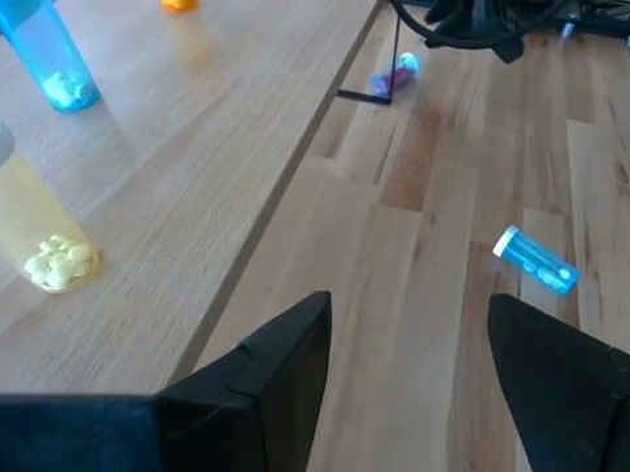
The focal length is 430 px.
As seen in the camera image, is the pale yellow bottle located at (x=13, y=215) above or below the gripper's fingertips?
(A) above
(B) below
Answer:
(A) above
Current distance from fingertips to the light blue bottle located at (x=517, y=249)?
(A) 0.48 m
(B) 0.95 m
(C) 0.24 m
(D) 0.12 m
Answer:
(C) 0.24 m
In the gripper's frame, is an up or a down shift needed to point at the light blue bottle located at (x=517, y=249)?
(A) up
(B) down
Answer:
(B) down
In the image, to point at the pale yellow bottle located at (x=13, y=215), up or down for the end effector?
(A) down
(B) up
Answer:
(B) up
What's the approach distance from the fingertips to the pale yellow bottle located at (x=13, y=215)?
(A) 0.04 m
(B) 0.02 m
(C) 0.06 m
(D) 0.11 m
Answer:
(B) 0.02 m
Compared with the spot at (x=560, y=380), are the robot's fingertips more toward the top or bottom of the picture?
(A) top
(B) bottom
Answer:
(A) top
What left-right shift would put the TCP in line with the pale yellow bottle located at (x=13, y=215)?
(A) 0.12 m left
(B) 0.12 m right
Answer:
(A) 0.12 m left
